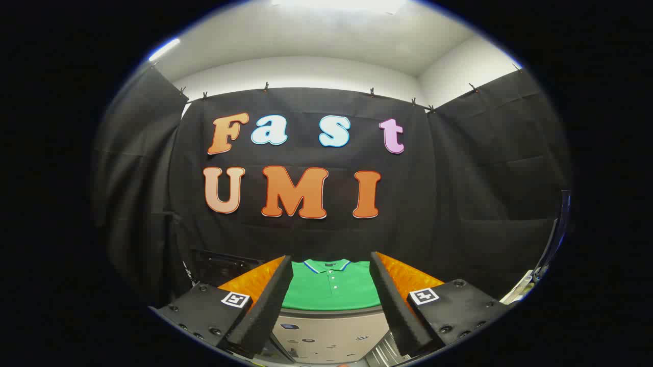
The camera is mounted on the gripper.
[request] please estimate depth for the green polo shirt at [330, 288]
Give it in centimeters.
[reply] 41.2 centimetres
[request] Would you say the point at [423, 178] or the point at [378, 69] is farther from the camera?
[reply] the point at [378, 69]
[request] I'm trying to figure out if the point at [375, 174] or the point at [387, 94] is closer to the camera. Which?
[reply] the point at [375, 174]
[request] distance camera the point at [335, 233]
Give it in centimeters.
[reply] 97.5 centimetres
